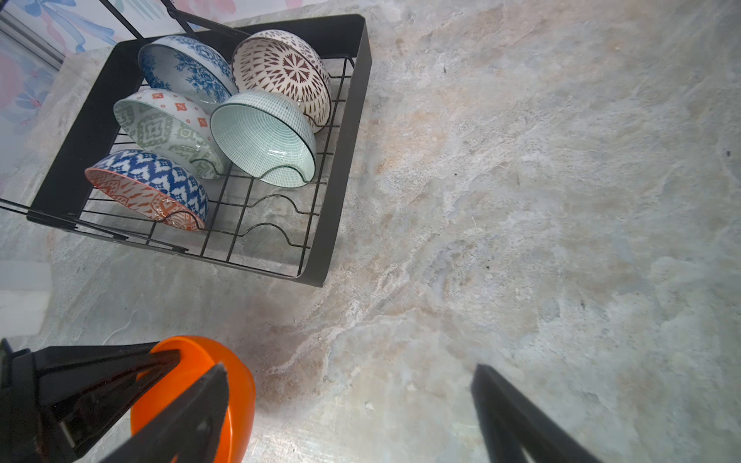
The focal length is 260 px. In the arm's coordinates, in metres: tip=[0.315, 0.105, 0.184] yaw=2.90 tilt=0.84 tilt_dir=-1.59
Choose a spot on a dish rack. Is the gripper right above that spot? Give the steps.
Dish rack: at (271, 227)
Spot straight below the gripper: (390, 349)
Error right in the picture ≈ -0.139 m
Error up in the picture ≈ 0.130 m
Picture right, in the arm's axes = (cos(yaw), sin(yaw)) = (cos(2.90), sin(2.90)) = (-0.971, 0.239)
Picture up, in the arm's axes = (-sin(yaw), cos(yaw)) = (-0.239, -0.971)
Move = error right × picture right + error up × picture up = -0.139 × (-0.971, 0.239) + 0.130 × (-0.239, -0.971) = (0.104, -0.159) m
Goal = tip + move = (0.315, 0.105) + (0.104, -0.159) = (0.419, -0.054) m
Distance to move = √(0.104² + (-0.159)²) = 0.190 m
Lined up (within 0.02 m)? 0.190 ≥ 0.02, so no
